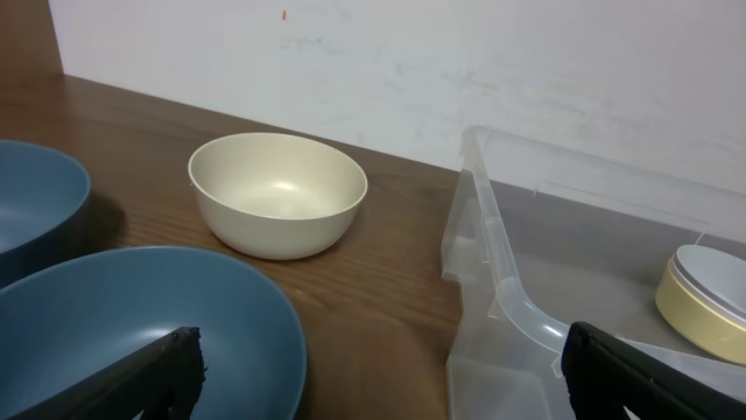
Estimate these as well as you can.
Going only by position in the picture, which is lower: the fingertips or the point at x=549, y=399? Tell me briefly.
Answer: The point at x=549, y=399 is lower in the picture.
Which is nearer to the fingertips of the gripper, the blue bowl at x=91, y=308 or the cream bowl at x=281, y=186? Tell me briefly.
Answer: The nearer one: the blue bowl.
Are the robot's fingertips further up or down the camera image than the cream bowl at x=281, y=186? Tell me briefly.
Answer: The robot's fingertips are further down in the camera image.
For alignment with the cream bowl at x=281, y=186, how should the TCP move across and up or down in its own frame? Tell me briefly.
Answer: Move 4.3 inches to the left and 3.7 inches down.
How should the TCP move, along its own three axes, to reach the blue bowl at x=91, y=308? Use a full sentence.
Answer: Go 7.2 inches to the left, 3.5 inches down and 4.6 inches forward.
